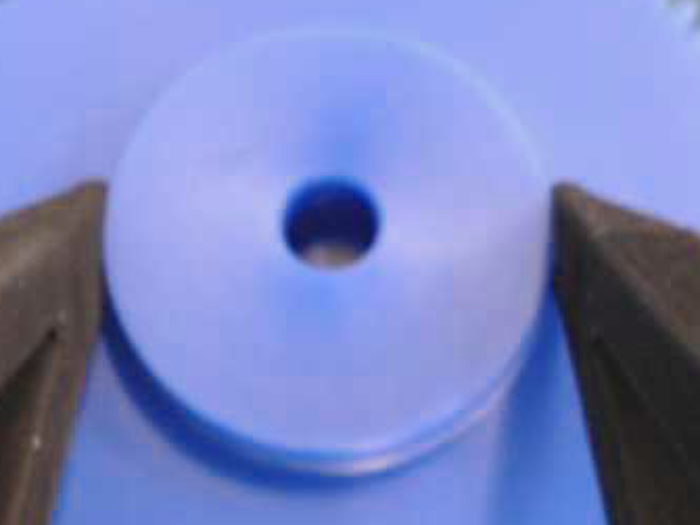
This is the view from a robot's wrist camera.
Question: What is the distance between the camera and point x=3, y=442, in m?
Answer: Around 0.14 m

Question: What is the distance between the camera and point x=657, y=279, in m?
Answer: Around 0.13 m

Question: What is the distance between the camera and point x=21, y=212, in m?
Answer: Around 0.15 m

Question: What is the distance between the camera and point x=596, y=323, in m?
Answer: Around 0.14 m

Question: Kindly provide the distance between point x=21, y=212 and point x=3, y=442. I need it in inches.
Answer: Around 1 in

